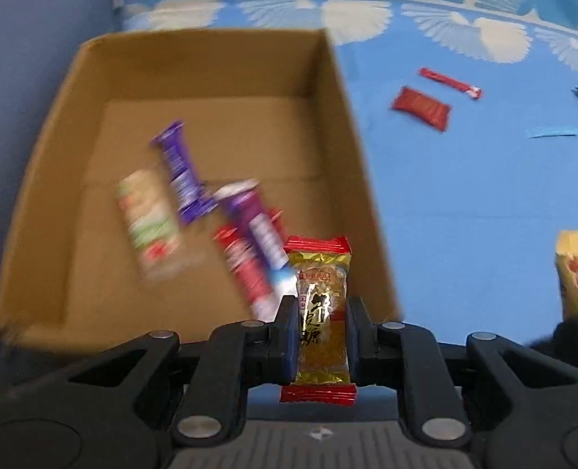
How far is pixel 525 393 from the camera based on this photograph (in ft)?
0.210

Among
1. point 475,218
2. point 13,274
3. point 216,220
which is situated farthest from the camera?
point 475,218

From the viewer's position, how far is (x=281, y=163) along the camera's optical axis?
1.466 ft

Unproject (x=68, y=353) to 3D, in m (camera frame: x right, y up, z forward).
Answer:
(-0.149, -0.081, 0.244)

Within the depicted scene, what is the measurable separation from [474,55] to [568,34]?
1.010 feet

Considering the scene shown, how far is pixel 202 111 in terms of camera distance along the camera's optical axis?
0.480 meters

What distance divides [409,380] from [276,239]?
296 millimetres

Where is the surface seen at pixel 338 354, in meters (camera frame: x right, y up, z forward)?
(0.016, -0.040, 0.134)

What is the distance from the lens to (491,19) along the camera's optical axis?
66.5 centimetres

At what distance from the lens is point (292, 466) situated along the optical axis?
0.177 feet

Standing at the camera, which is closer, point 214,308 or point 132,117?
point 214,308

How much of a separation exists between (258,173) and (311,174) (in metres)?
0.057

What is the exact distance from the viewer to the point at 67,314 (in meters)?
0.339

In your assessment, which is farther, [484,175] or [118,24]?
[118,24]

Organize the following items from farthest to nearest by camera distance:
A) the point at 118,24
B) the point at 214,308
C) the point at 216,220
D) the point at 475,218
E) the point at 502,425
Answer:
1. the point at 118,24
2. the point at 475,218
3. the point at 216,220
4. the point at 214,308
5. the point at 502,425

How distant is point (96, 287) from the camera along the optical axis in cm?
35.6

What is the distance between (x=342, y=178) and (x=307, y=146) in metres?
0.099

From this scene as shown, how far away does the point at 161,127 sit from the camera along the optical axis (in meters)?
0.464

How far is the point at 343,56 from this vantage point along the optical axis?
0.592 metres

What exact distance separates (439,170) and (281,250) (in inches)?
9.66

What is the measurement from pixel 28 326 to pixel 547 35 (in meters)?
0.952

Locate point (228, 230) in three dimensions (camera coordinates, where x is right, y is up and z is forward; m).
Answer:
(-0.056, 0.003, 0.386)

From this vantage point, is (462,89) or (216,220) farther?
(462,89)
